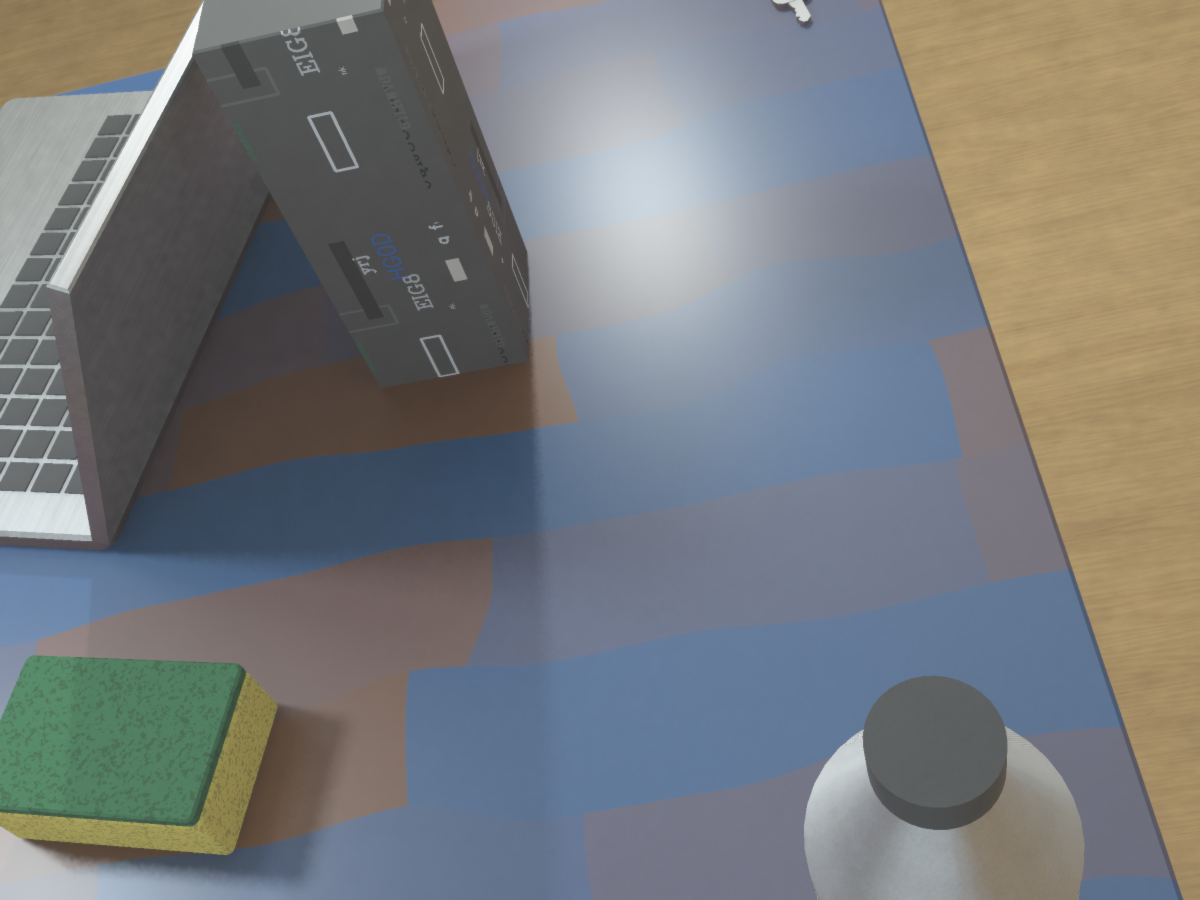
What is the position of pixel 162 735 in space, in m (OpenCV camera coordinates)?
(-0.166, 0.108, 0.515)

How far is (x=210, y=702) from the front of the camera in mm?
519

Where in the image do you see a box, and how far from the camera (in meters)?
(377, 175), 0.539 meters

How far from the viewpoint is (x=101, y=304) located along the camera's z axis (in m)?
0.497

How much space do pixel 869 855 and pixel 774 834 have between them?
17.1 centimetres

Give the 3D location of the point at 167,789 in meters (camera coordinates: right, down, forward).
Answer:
(-0.159, 0.125, 0.501)

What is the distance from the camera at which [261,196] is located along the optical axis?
72.4 centimetres

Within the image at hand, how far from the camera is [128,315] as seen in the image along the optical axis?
0.537 metres

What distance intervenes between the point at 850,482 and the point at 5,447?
0.404 m

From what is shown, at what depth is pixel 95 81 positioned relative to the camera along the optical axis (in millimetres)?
2408

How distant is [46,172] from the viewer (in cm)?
78.7

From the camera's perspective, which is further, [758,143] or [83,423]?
[758,143]

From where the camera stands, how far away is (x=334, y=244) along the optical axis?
22.38 inches

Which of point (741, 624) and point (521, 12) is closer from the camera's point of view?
point (741, 624)

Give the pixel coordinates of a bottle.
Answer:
(941, 806)

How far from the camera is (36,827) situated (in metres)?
0.527

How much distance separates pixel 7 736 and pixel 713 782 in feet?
0.902

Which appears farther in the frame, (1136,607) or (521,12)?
(1136,607)

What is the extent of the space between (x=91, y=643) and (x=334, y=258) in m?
0.200
